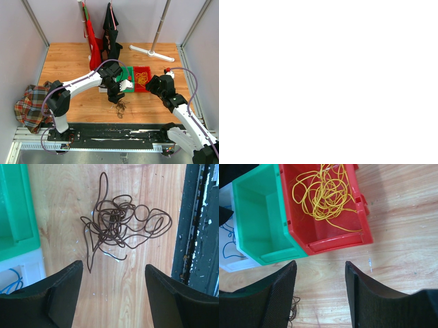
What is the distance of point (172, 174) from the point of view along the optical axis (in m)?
0.218

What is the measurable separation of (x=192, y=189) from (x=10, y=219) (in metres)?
0.255

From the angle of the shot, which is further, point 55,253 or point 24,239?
point 55,253

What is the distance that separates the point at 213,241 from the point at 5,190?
1.027 feet

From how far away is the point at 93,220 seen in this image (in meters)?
0.220

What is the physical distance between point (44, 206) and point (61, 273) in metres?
0.130

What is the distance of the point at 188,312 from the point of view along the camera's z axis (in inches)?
2.39

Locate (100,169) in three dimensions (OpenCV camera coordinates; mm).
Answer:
(-12, -101, 201)

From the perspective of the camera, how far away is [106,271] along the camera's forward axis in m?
0.249

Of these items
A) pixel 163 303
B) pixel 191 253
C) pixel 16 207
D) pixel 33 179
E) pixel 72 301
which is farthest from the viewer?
pixel 191 253

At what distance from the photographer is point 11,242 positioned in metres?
0.174

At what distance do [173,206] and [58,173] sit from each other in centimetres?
17.1

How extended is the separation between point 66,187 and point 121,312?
0.229m

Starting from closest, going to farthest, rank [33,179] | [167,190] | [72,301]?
[72,301] < [33,179] < [167,190]

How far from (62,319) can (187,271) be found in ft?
0.857

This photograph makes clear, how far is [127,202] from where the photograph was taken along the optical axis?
219 millimetres

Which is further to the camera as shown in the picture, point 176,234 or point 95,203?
point 176,234

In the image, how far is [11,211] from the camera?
159 mm

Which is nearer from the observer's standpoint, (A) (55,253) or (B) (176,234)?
(A) (55,253)

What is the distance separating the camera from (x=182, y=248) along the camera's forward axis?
28.2 cm

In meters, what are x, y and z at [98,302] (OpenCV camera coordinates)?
(-0.019, 0.098, 0.265)

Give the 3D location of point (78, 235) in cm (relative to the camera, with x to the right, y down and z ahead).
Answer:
(-4.5, -1.5, 22.3)

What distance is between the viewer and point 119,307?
10.88 inches
